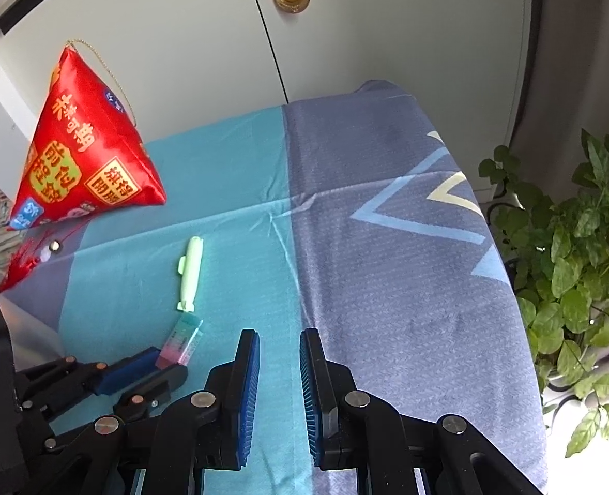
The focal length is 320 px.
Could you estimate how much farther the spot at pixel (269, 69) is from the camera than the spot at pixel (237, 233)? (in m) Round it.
0.26
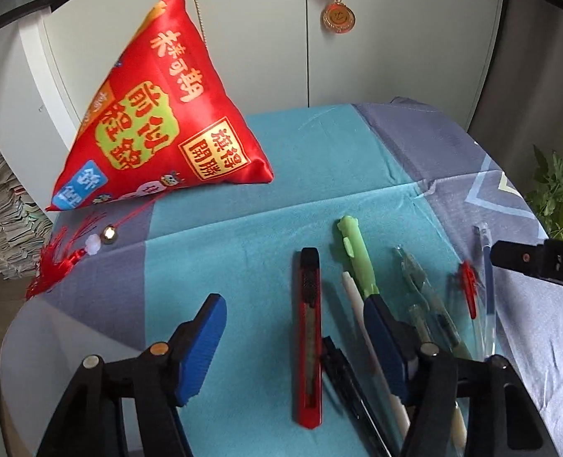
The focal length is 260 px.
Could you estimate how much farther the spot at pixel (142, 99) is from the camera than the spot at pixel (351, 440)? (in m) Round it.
0.04
